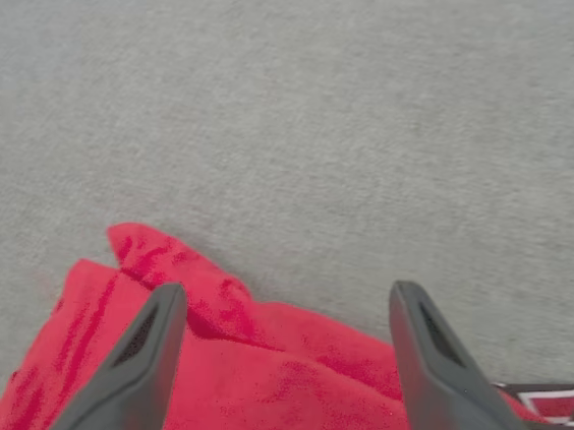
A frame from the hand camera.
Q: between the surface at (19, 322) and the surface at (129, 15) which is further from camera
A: surface at (129, 15)
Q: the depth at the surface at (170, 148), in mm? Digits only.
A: 258
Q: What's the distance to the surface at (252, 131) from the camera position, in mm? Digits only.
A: 255
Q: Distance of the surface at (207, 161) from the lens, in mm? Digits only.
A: 251
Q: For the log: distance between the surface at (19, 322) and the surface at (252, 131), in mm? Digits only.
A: 142
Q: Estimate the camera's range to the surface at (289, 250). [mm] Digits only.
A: 222
